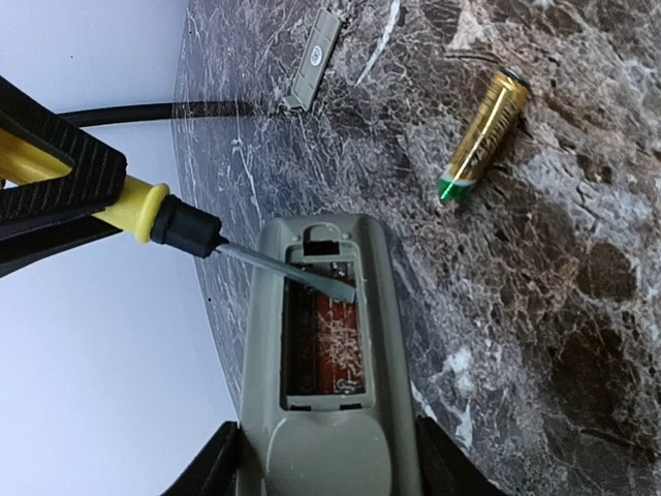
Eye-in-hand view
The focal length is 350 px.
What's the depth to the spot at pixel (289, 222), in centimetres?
approximately 12.6 cm

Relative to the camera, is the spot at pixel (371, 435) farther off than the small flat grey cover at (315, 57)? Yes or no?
no

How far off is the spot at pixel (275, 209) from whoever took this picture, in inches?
approximately 9.8 in

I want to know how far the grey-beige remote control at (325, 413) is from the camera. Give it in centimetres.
approximately 8.2 cm

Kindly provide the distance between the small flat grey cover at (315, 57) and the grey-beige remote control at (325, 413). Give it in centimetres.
approximately 16.7 cm

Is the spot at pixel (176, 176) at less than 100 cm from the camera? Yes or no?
yes

